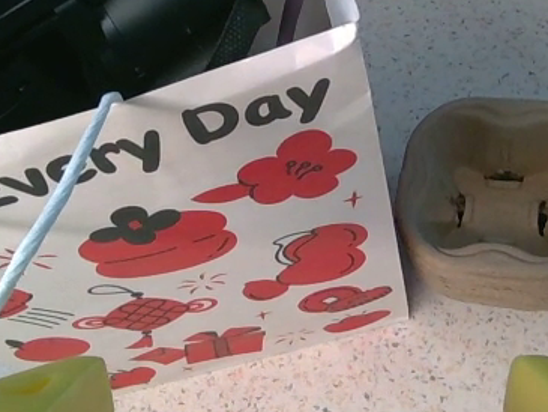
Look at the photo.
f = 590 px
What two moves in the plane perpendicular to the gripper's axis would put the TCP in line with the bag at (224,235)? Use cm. Left 3.0 cm / down 5.0 cm.
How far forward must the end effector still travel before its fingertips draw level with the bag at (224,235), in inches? Approximately 4.8 in.
